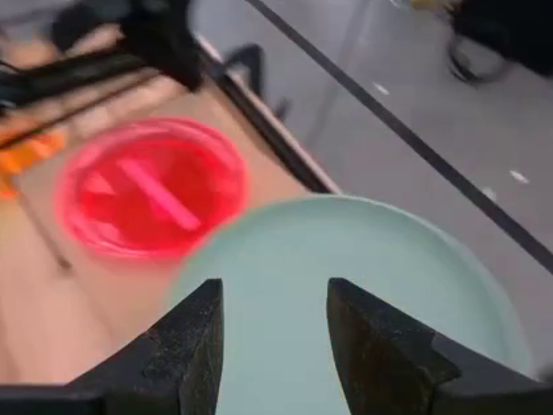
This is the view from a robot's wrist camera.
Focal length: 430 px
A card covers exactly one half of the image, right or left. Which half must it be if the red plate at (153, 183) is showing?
right
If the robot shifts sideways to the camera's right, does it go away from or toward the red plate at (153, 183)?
away from
